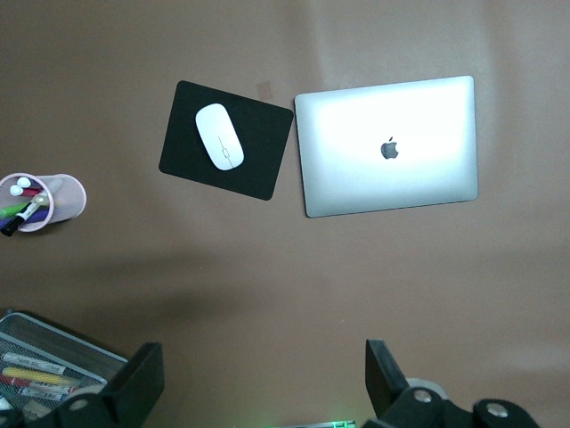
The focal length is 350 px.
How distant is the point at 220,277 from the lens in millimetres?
634

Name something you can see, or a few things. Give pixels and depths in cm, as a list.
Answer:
- silver-grey laptop (386, 146): 59.2 cm

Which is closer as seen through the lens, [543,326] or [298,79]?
[298,79]

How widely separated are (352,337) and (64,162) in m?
0.61

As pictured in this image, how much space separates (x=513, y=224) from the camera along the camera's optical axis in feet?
2.01

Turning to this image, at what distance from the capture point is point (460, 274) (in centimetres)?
62.7

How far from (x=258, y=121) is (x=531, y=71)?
1.536 feet

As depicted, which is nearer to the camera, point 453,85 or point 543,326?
point 453,85

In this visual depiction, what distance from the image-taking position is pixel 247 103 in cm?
59.1

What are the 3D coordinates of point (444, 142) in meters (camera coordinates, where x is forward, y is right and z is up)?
(0.590, 0.270, 0.130)

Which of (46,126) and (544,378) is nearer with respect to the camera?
(46,126)

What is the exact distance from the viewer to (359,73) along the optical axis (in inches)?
22.92

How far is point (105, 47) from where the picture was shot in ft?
1.91

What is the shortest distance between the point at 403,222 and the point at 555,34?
1.291 ft

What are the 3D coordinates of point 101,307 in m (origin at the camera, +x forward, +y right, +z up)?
(0.646, -0.352, -0.168)

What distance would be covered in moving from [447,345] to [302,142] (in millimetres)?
465

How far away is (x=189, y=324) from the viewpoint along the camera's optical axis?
2.124 feet

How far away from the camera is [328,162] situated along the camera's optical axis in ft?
1.96
